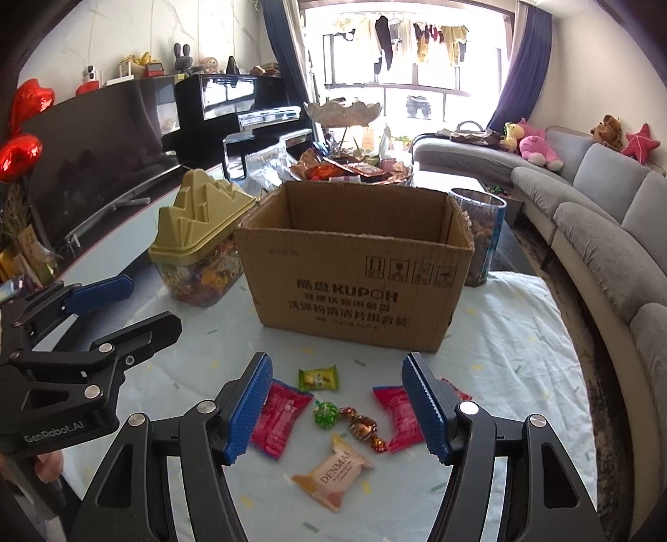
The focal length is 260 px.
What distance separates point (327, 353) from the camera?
0.299 m

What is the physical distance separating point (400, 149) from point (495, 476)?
13.203ft

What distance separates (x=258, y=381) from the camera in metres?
0.097

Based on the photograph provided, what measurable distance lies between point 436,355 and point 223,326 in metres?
0.287

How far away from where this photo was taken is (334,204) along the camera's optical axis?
1.137 ft

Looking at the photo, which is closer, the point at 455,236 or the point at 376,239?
the point at 376,239

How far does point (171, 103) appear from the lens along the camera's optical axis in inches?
47.00

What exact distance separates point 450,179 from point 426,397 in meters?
0.965

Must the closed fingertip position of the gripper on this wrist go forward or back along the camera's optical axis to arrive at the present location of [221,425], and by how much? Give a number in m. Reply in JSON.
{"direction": "back", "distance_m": 0.061}

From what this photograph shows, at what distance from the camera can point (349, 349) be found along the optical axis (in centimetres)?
30.4

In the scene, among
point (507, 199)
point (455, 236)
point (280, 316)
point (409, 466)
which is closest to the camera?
point (409, 466)

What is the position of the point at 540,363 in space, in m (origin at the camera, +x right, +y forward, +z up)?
(0.274, 0.254, -0.102)

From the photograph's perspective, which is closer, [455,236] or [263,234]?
[263,234]

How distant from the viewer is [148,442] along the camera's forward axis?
0.170 ft

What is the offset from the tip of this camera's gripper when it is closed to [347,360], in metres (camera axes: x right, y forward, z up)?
(0.011, 0.162, -0.048)

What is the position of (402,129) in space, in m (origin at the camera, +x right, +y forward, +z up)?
(1.043, 3.425, 2.495)

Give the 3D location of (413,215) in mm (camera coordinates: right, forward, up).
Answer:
(103, 328, 97)

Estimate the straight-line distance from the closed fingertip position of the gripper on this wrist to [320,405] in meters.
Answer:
0.129

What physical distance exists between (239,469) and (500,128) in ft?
9.535

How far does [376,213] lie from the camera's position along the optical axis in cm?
34.1

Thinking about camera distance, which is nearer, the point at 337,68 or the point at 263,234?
the point at 263,234

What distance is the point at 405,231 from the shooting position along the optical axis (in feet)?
1.139

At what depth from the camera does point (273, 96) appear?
205.8 cm

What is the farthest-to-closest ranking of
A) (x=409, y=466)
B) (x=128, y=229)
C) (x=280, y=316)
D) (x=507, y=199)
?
(x=507, y=199), (x=128, y=229), (x=280, y=316), (x=409, y=466)

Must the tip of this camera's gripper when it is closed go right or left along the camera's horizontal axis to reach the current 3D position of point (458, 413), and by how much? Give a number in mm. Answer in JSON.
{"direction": "right", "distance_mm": 40}

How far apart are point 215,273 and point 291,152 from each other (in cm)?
204.9

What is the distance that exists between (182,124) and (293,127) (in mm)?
1119
